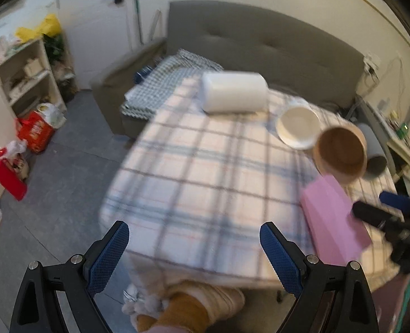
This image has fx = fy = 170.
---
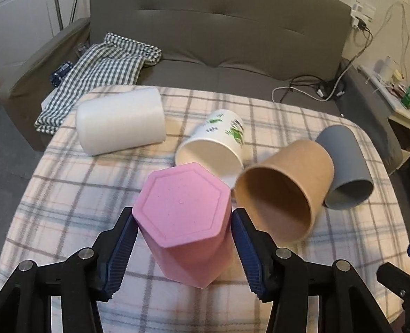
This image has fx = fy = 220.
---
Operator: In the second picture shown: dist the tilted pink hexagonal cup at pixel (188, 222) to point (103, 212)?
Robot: 0.152m
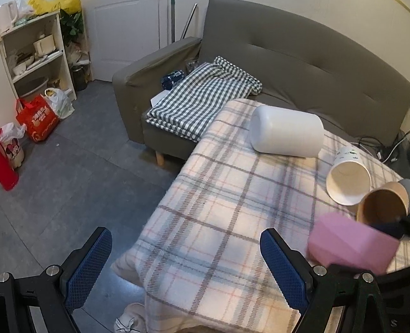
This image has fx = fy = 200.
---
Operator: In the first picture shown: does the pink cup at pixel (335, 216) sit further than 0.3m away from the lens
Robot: No
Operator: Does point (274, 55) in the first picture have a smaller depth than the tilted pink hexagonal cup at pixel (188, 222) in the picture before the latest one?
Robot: No
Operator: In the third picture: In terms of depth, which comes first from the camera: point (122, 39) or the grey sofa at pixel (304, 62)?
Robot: The grey sofa at pixel (304, 62)
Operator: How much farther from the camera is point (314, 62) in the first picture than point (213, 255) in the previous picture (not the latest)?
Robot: 0.552m
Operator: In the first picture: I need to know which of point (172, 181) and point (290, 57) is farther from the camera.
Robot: Point (290, 57)
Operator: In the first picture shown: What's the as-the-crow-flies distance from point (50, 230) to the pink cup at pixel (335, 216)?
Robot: 1.023m
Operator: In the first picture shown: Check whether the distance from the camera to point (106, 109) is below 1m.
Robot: Yes
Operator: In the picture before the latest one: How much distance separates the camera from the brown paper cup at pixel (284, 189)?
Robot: 0.256m
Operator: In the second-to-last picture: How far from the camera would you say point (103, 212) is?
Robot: 0.208m
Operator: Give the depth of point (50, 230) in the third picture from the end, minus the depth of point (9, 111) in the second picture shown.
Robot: 0.078m
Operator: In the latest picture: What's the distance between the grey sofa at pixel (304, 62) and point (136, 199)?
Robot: 0.980m
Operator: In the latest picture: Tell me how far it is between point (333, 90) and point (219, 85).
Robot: 0.562m
